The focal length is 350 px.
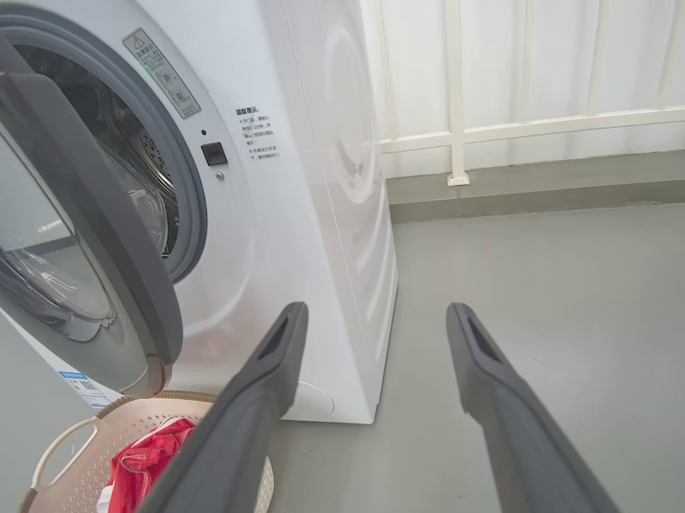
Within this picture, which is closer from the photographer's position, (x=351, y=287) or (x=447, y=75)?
(x=351, y=287)

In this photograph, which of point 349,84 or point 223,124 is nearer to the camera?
point 223,124

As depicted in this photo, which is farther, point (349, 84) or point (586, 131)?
point (586, 131)

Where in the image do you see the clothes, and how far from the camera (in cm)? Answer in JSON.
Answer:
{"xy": [144, 457], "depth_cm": 42.5}

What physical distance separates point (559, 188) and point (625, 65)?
0.418m

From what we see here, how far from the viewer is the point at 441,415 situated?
0.573 m

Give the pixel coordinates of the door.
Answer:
(95,213)

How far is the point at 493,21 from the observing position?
1.052 meters

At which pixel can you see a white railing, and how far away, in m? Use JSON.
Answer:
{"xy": [458, 128], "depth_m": 1.173}

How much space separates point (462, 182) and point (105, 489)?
48.08 inches

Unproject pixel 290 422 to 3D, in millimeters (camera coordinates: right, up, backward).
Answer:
(-96, -304, -626)

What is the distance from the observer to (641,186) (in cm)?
100.9

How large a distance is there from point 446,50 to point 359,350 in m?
1.029

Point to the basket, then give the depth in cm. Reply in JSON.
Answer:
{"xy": [123, 428], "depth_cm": 56.7}

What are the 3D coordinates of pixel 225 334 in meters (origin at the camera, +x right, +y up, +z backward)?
(-0.168, -0.112, -0.505)

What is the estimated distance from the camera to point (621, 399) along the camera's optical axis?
1.701ft

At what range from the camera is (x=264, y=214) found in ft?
1.273

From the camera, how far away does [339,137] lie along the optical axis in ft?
1.549

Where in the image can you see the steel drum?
(144,164)

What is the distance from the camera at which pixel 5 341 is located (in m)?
1.115

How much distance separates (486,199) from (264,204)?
948 mm

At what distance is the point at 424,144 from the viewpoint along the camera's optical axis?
4.010ft
